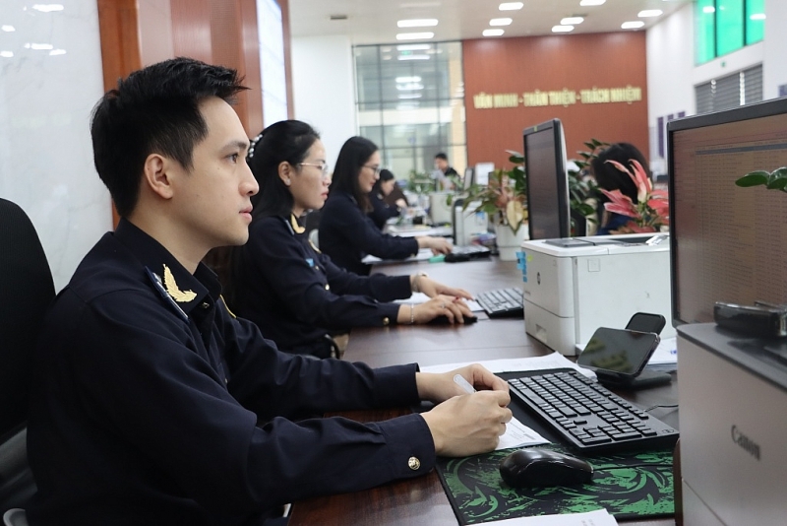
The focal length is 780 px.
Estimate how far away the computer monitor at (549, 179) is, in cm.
228.3
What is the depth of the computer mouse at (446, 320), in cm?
227.1
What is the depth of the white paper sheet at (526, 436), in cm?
113.9
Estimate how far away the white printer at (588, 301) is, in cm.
167.9
